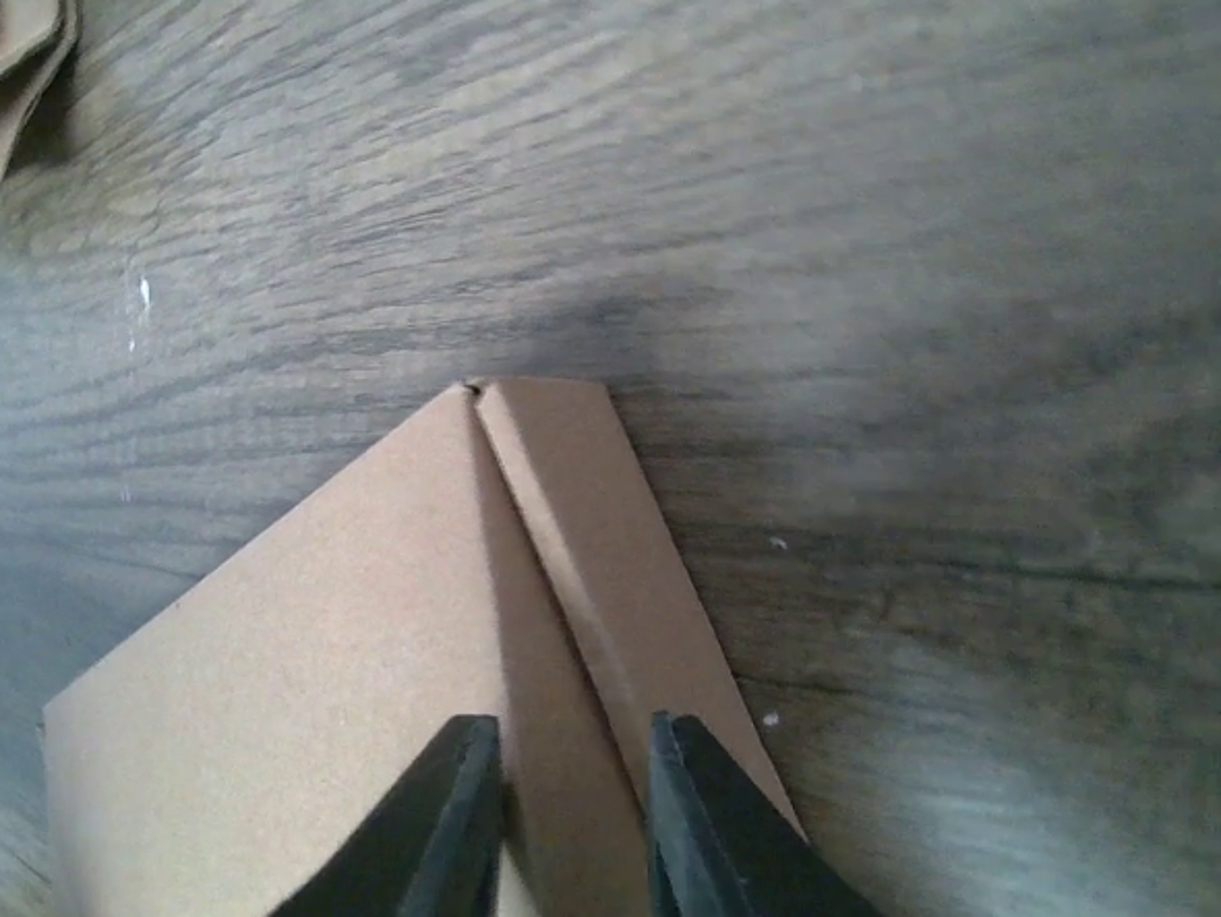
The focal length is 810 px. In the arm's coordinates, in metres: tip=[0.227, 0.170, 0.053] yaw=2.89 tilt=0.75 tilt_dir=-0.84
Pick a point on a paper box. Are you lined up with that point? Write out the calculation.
Paper box: pixel (485, 568)
Going straight down, the gripper lands at: (574, 761)
Offset right in the picture ≈ -0.013 m
Offset up in the picture ≈ 0.022 m
Picture right, in the arm's axes = (cos(yaw), sin(yaw)) = (cos(2.89), sin(2.89)) = (-0.969, 0.249)
Picture up, in the arm's axes = (-sin(yaw), cos(yaw)) = (-0.249, -0.969)
Move = offset right × picture right + offset up × picture up = -0.013 × (-0.969, 0.249) + 0.022 × (-0.249, -0.969) = (0.007, -0.025) m
Target = tip + move = (0.227, 0.170) + (0.007, -0.025) = (0.234, 0.145) m
Length of the move = √(0.007² + (-0.025)²) = 0.026 m
Lined up (within 0.02 m)? 0.026 ≥ 0.02, so no
